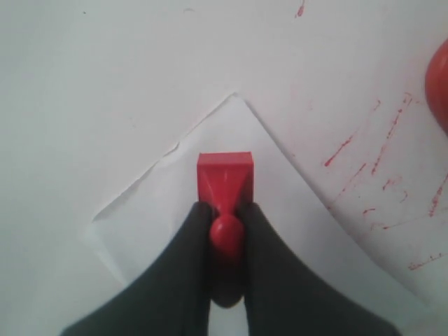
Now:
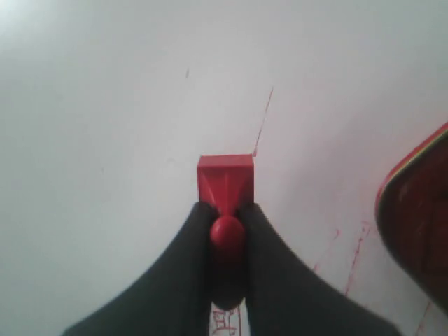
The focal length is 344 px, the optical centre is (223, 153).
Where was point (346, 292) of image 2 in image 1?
[372, 168]
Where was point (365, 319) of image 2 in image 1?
on the gripper
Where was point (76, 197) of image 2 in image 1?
[43, 48]
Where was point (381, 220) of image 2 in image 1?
[436, 91]
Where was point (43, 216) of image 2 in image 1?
out of view
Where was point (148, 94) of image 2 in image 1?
out of view
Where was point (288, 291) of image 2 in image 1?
on the gripper
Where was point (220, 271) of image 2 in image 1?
on the gripper
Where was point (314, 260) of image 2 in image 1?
[347, 136]
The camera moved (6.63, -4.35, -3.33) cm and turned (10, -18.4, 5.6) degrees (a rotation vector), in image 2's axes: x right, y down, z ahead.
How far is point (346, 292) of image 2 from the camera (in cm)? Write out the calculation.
Match in image 1: (372, 168)
Lens distortion: small
Without the rotation = (372, 168) rotated by (-10, 18.4, -5.6) degrees = (541, 216)
Disparity in x = 541 − 346 = 195 px
Pixels from centre = 541 − 223 = 318 px
Depth = (focal length × move right − pixels from centre × move ahead) ÷ disparity = (344 × 6.63 − 318 × (-3.33)) ÷ 195 = (2280.72 − (-1058.94)) ÷ 195 = 3339.66 ÷ 195 = 17.1 cm
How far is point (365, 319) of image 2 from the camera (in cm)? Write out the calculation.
Match in image 1: it moves with the camera, so can't triangulate
Depth by eye ≈ 5.5 cm
